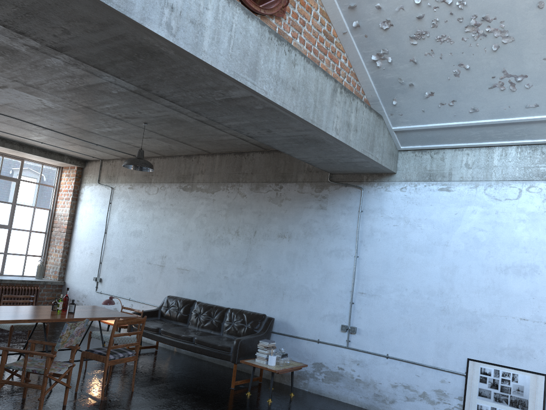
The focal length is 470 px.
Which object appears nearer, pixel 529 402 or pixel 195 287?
pixel 529 402

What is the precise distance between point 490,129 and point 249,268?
4466mm

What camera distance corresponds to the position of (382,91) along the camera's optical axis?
6231 mm

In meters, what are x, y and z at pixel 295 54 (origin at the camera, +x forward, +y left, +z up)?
(4.82, -0.23, 1.53)

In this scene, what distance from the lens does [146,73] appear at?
166 inches

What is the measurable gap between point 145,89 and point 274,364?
4.18 m

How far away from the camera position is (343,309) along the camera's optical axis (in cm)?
720

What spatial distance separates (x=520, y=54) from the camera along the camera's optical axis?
507 cm

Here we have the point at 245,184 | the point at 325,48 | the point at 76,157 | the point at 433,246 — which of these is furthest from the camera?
the point at 76,157

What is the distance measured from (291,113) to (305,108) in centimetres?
23

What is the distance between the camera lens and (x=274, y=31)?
14.9ft

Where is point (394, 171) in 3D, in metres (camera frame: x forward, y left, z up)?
(6.98, -1.79, 0.49)

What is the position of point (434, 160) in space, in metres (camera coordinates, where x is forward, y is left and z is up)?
(6.75, -2.30, 0.63)

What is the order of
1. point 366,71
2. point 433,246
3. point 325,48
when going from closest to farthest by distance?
point 325,48, point 366,71, point 433,246

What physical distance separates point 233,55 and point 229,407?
4.37 meters

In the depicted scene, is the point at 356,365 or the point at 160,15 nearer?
the point at 160,15

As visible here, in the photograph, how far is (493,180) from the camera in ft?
20.5

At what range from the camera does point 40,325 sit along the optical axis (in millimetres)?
7215

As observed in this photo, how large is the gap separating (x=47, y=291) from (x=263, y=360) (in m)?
6.99

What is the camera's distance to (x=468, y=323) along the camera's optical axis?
613cm

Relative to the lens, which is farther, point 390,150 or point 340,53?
point 390,150

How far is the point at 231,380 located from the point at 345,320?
2.02 m

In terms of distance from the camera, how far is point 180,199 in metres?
9.71
